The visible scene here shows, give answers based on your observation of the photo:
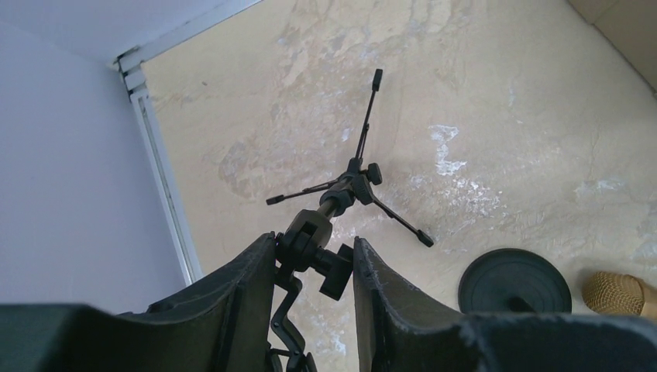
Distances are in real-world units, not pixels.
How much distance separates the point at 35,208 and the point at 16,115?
10.6 cm

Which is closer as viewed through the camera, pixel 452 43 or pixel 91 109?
pixel 452 43

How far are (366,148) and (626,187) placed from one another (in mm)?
273

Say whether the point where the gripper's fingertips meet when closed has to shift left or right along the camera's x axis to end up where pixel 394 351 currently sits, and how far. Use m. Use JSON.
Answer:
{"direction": "right", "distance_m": 0.018}

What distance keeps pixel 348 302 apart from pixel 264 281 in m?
0.314

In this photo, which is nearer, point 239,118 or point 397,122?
point 397,122

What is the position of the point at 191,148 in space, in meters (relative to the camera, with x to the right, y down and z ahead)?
(-0.195, -0.056, 0.455)

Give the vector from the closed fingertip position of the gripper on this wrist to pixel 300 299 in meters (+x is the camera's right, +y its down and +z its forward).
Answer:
(-0.034, 0.115, 0.270)

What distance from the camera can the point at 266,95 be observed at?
0.430 metres

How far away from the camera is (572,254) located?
0.349 metres

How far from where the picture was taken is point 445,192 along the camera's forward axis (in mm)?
379

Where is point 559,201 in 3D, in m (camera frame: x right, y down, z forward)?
(0.241, 0.014, 0.352)

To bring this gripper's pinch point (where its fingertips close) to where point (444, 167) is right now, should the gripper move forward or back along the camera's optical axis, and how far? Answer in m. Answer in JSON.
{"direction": "forward", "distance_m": 0.231}

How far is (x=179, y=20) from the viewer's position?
0.458m

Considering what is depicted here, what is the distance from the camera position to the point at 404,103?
0.389 m

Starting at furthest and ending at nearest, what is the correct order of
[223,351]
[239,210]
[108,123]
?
1. [108,123]
2. [239,210]
3. [223,351]

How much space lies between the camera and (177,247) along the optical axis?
0.480 m

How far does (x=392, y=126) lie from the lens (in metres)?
0.393

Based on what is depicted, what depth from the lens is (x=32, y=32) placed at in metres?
0.404

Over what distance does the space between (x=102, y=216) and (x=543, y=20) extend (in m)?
0.563

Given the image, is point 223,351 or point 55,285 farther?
point 55,285

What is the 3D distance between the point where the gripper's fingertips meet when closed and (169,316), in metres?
0.088

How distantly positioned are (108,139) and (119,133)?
2.6 centimetres

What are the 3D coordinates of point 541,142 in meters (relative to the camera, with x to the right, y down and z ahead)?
(0.224, -0.050, 0.356)

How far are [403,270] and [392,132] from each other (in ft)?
0.533

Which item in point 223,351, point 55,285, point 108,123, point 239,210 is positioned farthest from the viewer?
point 108,123

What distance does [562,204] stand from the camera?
0.352 meters
